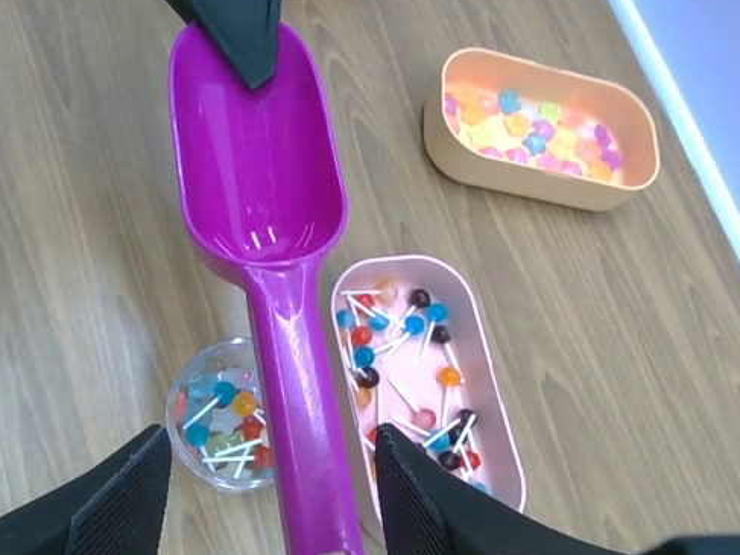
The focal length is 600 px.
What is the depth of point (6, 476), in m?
0.346
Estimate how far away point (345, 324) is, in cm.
40.6
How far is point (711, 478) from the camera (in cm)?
45.4
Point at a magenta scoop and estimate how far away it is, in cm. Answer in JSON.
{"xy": [262, 187], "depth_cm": 23.9}
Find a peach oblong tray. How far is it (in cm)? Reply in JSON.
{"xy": [610, 104], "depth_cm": 50.2}
